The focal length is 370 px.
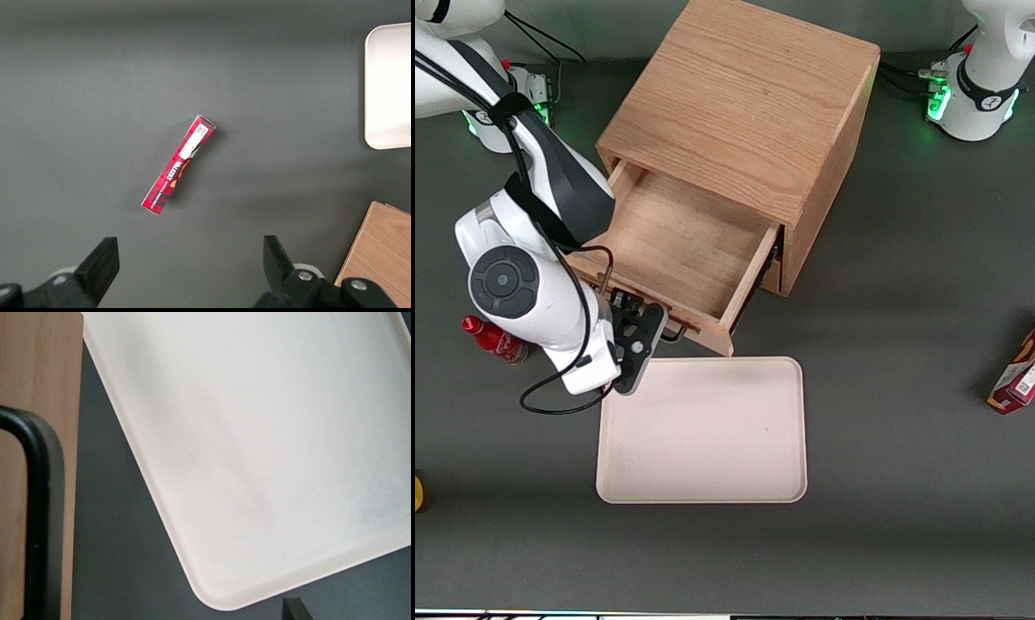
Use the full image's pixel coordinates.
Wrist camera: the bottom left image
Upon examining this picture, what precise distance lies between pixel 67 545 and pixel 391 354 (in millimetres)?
312

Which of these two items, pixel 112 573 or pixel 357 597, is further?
pixel 112 573

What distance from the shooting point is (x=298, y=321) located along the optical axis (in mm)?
346

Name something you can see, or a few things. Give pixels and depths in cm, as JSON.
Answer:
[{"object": "thin black handle", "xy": [42, 535], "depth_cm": 11.0}, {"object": "cream tray", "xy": [266, 408], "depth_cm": 35.2}]

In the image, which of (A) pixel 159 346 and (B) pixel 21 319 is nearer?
(B) pixel 21 319

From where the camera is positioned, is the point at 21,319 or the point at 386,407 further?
the point at 386,407

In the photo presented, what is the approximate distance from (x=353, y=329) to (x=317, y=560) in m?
0.215

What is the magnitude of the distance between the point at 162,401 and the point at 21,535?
0.726 ft

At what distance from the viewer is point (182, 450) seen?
36.2cm

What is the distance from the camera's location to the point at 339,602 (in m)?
0.355

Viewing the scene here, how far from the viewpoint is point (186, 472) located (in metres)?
0.362

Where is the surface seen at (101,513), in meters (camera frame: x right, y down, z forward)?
(-0.105, 0.049, 0.376)

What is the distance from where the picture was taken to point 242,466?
1.171 ft

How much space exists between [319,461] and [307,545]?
0.263 feet

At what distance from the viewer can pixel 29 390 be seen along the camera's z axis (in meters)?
0.172

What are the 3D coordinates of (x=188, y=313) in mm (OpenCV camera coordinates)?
(-16, -144, 355)

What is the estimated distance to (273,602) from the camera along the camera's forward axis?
0.361 meters

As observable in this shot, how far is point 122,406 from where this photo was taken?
0.365 m
